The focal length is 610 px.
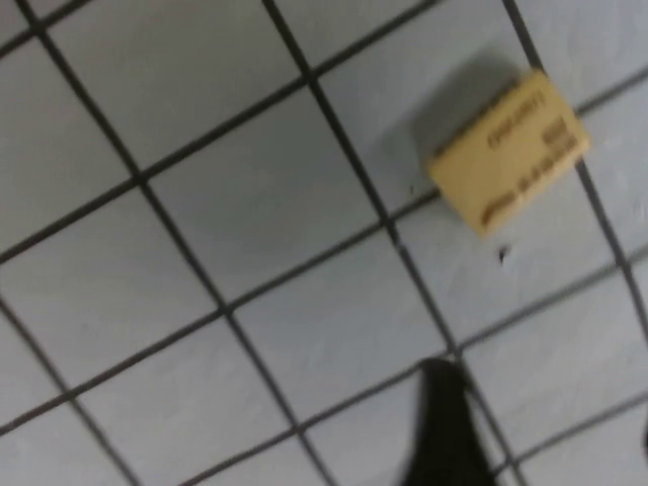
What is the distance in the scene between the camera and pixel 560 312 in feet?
0.571

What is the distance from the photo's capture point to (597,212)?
0.544 feet

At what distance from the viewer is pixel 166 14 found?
149mm

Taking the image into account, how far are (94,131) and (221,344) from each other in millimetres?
66

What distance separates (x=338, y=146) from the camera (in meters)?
0.159

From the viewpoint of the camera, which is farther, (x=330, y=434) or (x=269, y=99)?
(x=330, y=434)

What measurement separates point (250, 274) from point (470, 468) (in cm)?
10.2

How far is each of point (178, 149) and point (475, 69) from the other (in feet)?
0.256

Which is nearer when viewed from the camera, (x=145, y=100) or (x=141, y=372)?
(x=145, y=100)

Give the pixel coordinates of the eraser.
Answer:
(511, 153)

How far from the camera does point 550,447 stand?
7.34 inches

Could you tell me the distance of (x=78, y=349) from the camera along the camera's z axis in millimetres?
172

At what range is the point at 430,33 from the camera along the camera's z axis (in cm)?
15.2

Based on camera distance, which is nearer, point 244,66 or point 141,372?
point 244,66

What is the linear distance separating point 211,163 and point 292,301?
0.044m

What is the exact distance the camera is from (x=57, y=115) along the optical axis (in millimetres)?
155

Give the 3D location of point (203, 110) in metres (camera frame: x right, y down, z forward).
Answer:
(-0.030, -0.036, 0.156)

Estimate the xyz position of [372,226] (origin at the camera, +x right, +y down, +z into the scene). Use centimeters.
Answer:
(1.4, -0.7, 16.5)
